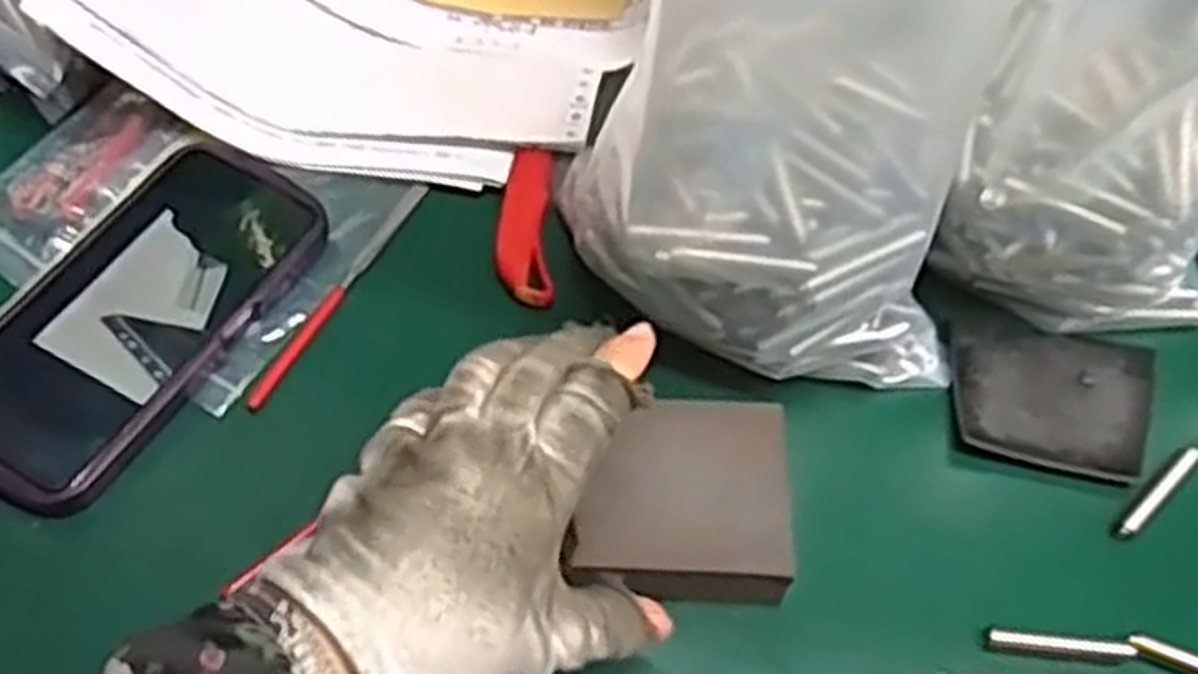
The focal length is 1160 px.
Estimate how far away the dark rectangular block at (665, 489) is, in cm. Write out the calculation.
Opposite edges: (563, 544), (794, 543)
Real span ~ 8.1 cm
Span in the image = sqrt((794 - 563)**2 + (544 - 543)**2) = 231 px
Distance from the camera = focal length * real span / span in the image = 1160 * 8.1 / 231 = 40.7 cm
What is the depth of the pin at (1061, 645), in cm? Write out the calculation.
Opposite edges: (984, 638), (1138, 654)
Real span ~ 5.3 cm
Span in the image = sqrt((1138 - 984)**2 + (654 - 638)**2) = 155 px
Distance from the camera = focal length * real span / span in the image = 1160 * 5.3 / 155 = 39.7 cm
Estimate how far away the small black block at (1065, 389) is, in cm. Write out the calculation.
Opposite edges: (952, 375), (1151, 420)
Real span ~ 7.8 cm
Span in the image = sqrt((1151 - 952)**2 + (420 - 375)**2) = 204 px
Distance from the camera = focal length * real span / span in the image = 1160 * 7.8 / 204 = 44.4 cm
